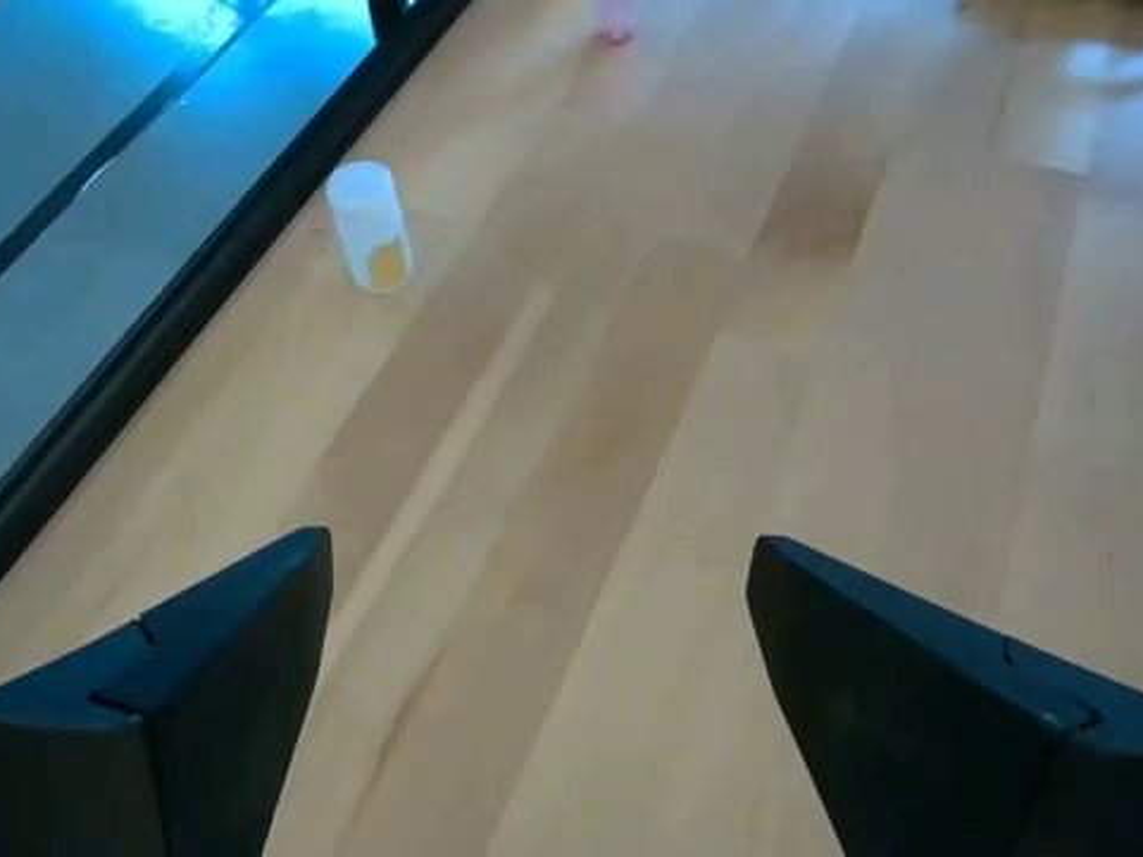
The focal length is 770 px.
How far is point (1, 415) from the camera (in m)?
1.502
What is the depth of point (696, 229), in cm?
41.0
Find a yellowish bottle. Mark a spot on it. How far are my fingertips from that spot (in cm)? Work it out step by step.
Where the fingertips would meet: at (545, 570), depth: about 11.0 cm
Yellowish bottle: at (367, 227), depth: about 37.0 cm
Forward = object depth - fingertip depth = 37.0 - 11.0 = 26.0 cm
Right of the fingertips: about -6.1 cm
Down from the fingertips: about -11.9 cm
Total distance = sqrt(forward^2 + right^2 + down^2) = sqrt(26.0^2 + (-6.1)^2 + (-11.9)^2) = 29.2 cm
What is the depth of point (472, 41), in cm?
51.2
